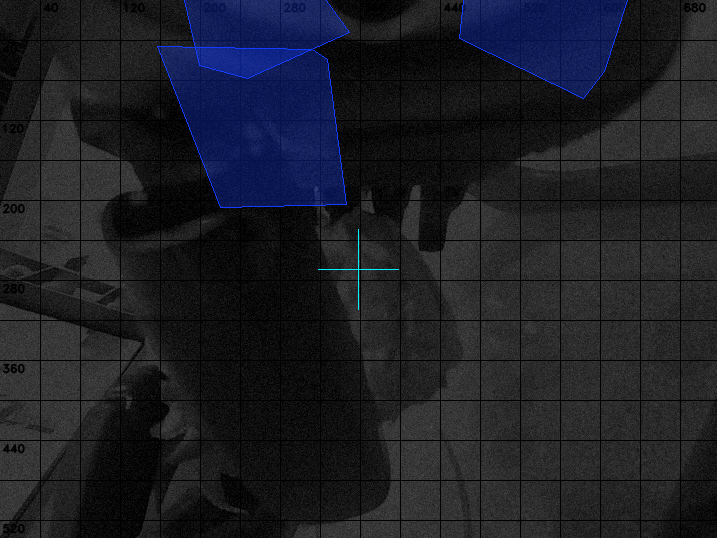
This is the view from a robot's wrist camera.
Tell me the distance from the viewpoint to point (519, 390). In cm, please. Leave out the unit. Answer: 57.6
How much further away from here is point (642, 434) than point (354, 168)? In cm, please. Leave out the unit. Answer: 35.1
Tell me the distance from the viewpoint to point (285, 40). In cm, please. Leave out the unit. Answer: 3.9
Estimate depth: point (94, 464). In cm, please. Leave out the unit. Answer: 15.2
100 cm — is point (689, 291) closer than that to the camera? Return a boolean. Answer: True
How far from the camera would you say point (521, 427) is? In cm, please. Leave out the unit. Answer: 54.8
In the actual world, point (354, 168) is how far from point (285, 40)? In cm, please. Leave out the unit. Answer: 2.5
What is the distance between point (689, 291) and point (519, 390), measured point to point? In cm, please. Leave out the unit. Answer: 27.0
